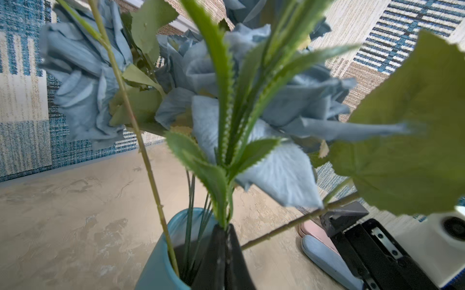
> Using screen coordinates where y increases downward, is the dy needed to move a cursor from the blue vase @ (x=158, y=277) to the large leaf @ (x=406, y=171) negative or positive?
Negative
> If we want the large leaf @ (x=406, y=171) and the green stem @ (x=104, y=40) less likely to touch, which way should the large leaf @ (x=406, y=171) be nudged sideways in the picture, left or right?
Right
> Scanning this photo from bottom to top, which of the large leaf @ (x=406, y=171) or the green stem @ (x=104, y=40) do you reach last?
The green stem
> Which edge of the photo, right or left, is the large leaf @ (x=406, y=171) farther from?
Left
